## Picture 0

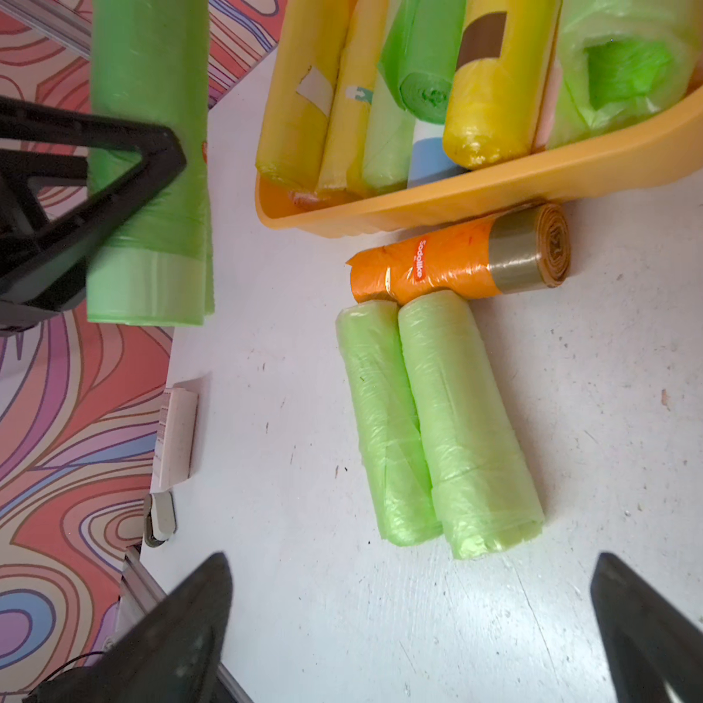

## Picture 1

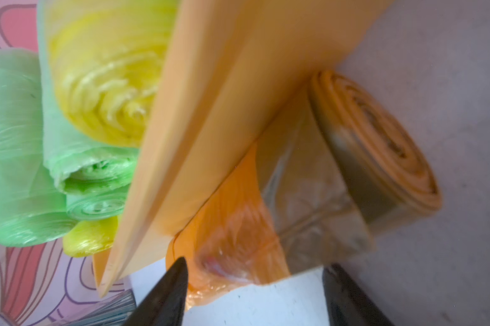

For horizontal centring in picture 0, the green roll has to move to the left.
